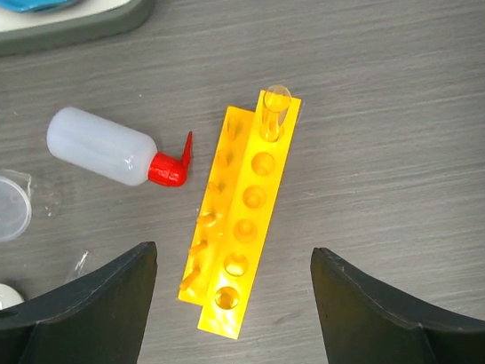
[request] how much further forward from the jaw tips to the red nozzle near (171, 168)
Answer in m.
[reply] 0.190m
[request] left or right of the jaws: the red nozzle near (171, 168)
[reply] left
